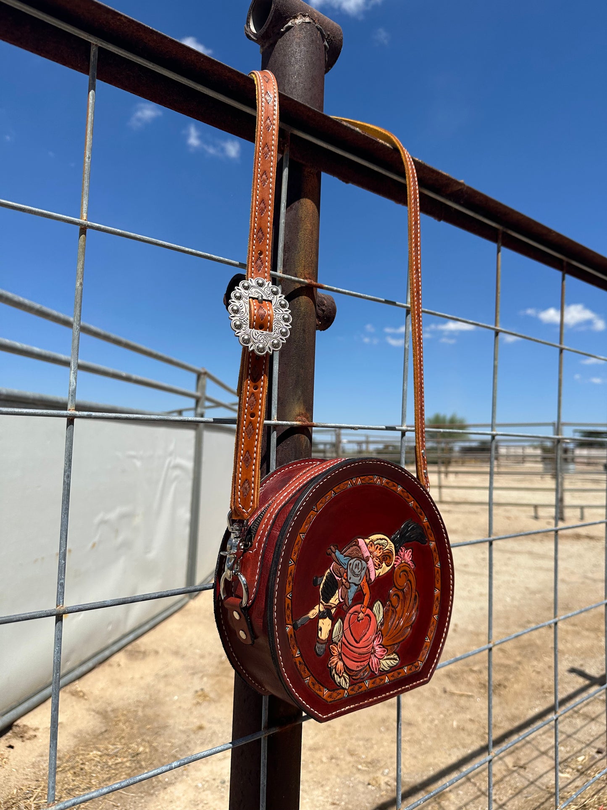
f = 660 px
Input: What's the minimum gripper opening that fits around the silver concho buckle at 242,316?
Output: About 5.3 cm, judging by the image.
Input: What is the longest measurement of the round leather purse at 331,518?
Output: About 58.1 cm.
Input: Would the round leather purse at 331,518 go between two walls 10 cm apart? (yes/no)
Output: no
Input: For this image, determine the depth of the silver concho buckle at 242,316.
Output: Somewhere near 57.2 cm.
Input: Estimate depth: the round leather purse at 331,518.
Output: It's about 58.7 cm away.
